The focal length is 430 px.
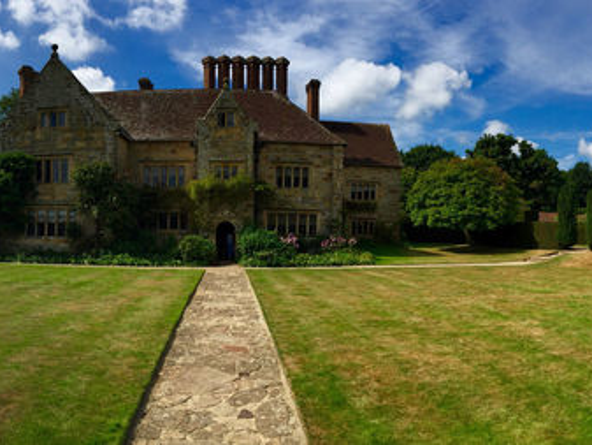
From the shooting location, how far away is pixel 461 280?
1599 centimetres

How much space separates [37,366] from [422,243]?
39.2 meters

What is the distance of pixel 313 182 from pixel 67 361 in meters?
22.0

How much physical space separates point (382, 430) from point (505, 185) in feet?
110

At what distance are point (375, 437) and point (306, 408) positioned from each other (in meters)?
0.91

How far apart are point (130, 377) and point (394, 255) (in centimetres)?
2418

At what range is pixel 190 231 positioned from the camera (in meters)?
27.3

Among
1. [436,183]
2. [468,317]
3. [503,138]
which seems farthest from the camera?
[503,138]

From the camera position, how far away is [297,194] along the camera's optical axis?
90.0 ft

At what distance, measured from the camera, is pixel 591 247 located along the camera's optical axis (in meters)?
26.1

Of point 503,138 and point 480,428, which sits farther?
point 503,138

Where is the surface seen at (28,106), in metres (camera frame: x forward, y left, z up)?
(26.02, 15.97, 6.94)

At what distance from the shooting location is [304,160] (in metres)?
27.5

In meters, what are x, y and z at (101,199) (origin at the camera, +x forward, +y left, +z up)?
(24.57, 11.02, 1.30)

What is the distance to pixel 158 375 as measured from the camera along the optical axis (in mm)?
6408

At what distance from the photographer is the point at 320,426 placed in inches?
182

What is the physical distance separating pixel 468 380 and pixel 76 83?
27.1m

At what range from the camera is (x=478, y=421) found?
187 inches

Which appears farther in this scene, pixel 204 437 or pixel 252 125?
pixel 252 125

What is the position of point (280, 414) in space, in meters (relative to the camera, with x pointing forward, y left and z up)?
(5.17, 0.19, -2.28)

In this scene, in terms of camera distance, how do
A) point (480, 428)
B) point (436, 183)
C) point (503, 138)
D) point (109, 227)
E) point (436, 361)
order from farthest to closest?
point (503, 138), point (436, 183), point (109, 227), point (436, 361), point (480, 428)

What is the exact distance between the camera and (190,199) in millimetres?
26541

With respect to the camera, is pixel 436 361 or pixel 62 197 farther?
pixel 62 197
